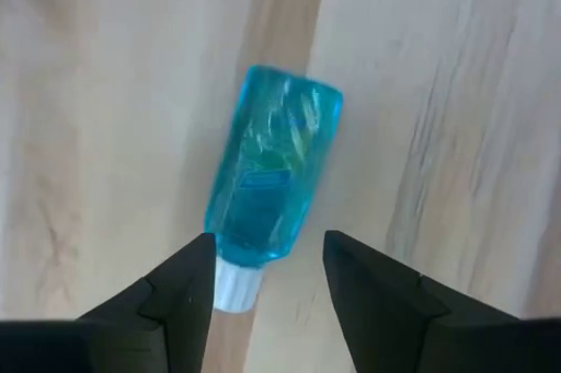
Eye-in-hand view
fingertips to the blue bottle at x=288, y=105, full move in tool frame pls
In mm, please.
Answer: Right 6 millimeters, up 37 millimeters and forward 29 millimeters.
